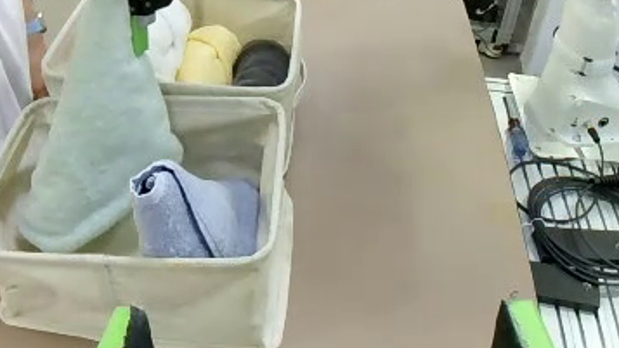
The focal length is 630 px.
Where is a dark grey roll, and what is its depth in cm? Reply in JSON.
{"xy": [262, 64], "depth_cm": 75.6}
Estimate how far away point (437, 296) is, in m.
0.625
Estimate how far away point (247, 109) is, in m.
0.635
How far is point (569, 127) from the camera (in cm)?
103.0
